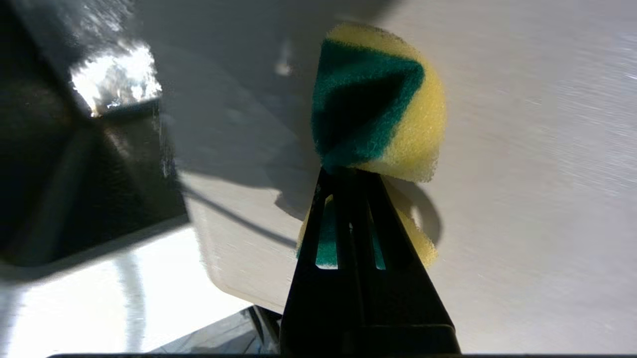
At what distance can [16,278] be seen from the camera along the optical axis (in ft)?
0.61

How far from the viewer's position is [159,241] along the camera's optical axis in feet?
0.68

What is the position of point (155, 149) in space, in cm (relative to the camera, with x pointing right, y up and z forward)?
(-15.0, 3.1, 29.5)

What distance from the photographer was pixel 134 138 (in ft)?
1.02

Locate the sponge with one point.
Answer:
[378, 105]

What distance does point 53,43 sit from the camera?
0.29 m

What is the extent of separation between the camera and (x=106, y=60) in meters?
0.32

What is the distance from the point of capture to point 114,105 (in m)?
0.33

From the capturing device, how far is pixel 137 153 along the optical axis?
0.29 m

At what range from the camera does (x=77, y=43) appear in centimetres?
30.2

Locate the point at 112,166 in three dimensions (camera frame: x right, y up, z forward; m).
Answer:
(-0.181, 0.015, 0.282)
